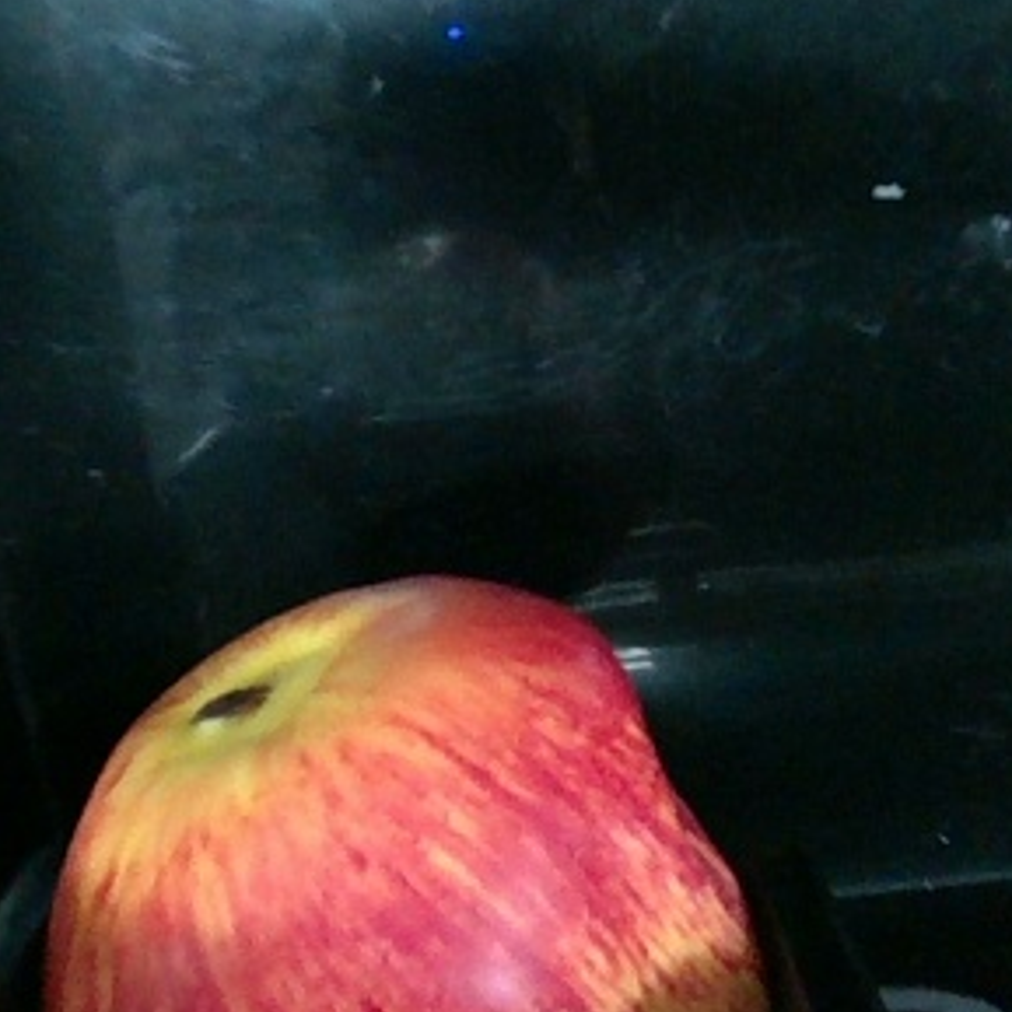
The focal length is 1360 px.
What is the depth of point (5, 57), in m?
0.177
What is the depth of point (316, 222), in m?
0.185
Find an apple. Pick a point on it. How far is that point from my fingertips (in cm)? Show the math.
Where the fingertips would meet: pixel (426, 895), depth ≈ 16.4 cm
Apple: pixel (414, 912), depth ≈ 10.9 cm
Forward = object depth - fingertip depth = 10.9 - 16.4 = -5.5 cm
Right of the fingertips ≈ 0.3 cm
Down from the fingertips ≈ -2.0 cm
Distance = sqrt(forward^2 + right^2 + down^2) = sqrt((-5.5)^2 + 0.3^2 + (-2.0)^2) = 5.9 cm
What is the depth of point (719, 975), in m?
0.118
